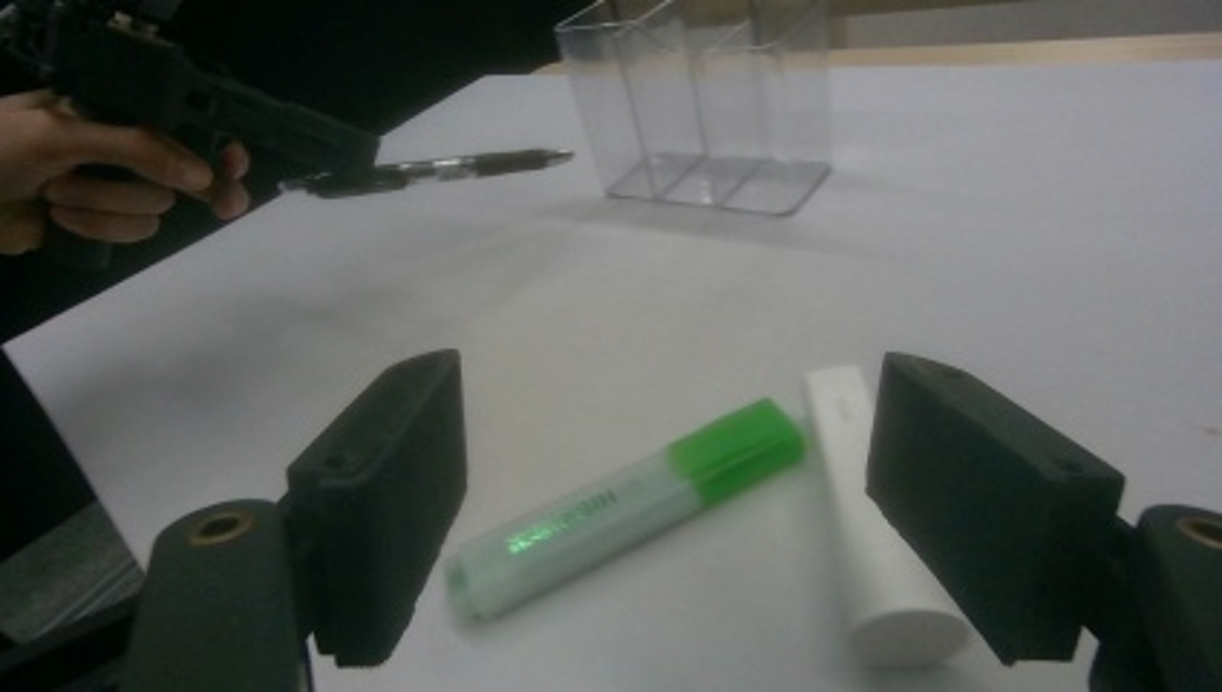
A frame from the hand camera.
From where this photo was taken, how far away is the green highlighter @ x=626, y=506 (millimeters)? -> 194 mm.
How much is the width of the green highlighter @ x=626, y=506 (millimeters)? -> 22 mm.
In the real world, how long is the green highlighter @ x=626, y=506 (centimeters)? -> 12.1 cm.
